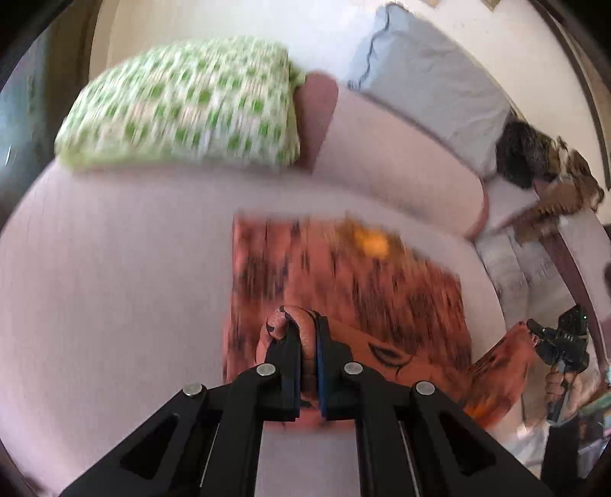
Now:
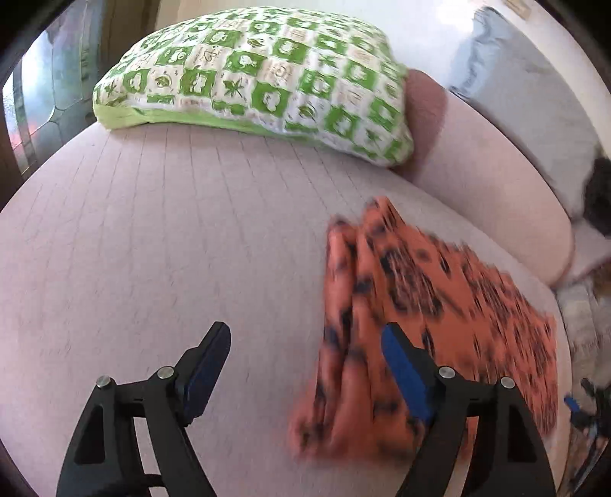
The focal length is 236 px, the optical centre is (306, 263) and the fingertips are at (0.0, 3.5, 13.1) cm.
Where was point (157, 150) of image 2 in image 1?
[112, 187]
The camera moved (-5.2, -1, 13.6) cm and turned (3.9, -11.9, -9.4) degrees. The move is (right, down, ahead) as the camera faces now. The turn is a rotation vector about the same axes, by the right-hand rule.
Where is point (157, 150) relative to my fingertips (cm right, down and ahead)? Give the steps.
Match in image 1: (112, 187)
Lens distortion: too large to triangulate
Estimated depth ≈ 21.2 cm
Right of the camera ≈ -17.5 cm
Down from the camera ≈ -13.2 cm
Offset = (right, down, depth) - fingertips = (-17.5, -13.2, 21.2) - (0.0, 3.5, 13.1) = (-17.5, -16.7, 8.1) cm
Would closing now pinch that exact spot? no
